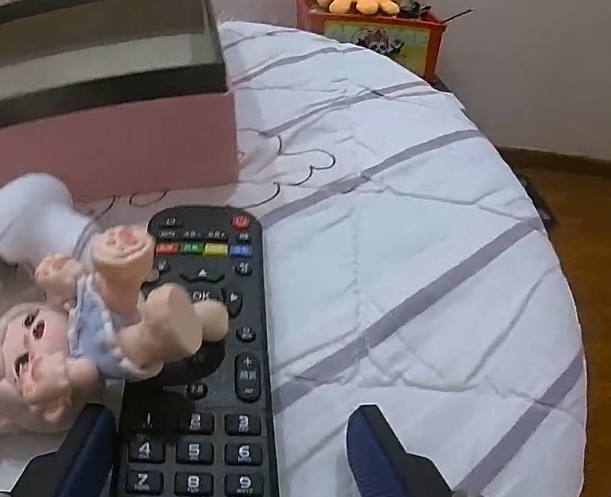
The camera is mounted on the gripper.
the black remote seen at 196,444 observed depth (cm):
10.9
the doll seen at 87,339 observed depth (cm):
10.1
the point at 15,352 observed depth (cm):
10.5
the point at 587,286 observed depth (cm):
121.4
the point at 551,366 observed depth (cm):
15.2
the point at 556,427 observed depth (cm):
13.6
direct distance the doll seen at 87,339–the black remote seen at 196,444 (cm):
3.9
